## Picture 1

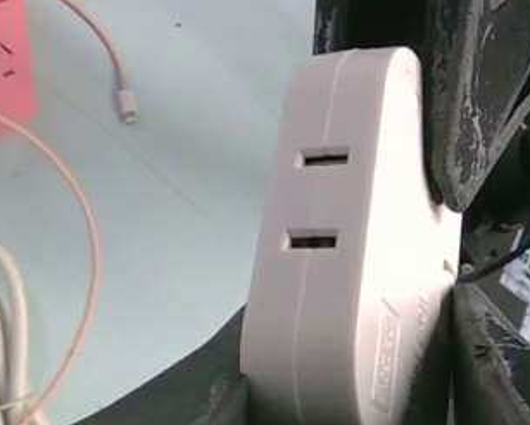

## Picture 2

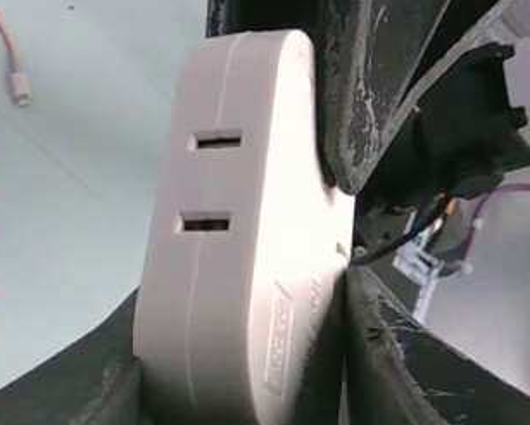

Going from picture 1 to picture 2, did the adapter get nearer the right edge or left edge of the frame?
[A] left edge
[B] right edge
[A]

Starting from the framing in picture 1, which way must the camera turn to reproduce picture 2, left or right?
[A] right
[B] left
[A]

